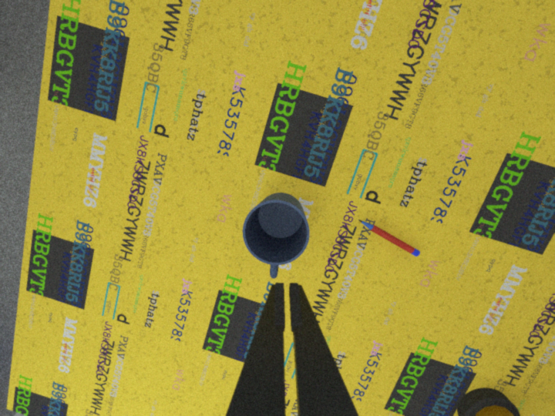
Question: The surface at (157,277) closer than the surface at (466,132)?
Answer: No

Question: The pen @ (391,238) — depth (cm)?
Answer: ~33.6 cm

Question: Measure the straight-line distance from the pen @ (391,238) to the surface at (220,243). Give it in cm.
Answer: ~28.4 cm

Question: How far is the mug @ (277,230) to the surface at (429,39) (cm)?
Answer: ~35.6 cm

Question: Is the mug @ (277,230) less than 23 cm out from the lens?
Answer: No

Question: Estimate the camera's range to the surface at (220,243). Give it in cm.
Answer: ~36.8 cm

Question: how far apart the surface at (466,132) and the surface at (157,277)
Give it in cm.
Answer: ~56.1 cm

